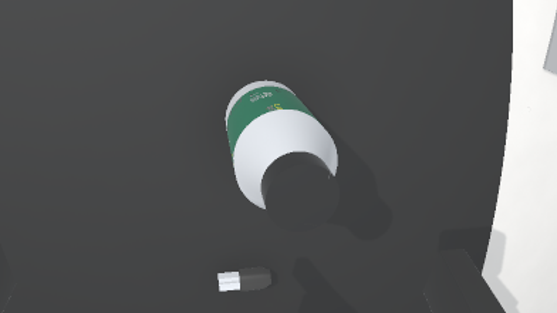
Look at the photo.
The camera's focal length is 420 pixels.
Query: is the plug located at (245,279) further away than 47 cm from cam
Result: No.
Query: What is the range offset of pixel (458,17) behind pixel (270,150)?
Result: 8.2 cm.
Query: Quick one: depth of the bottle located at (282,157)?
Result: 17.0 cm.
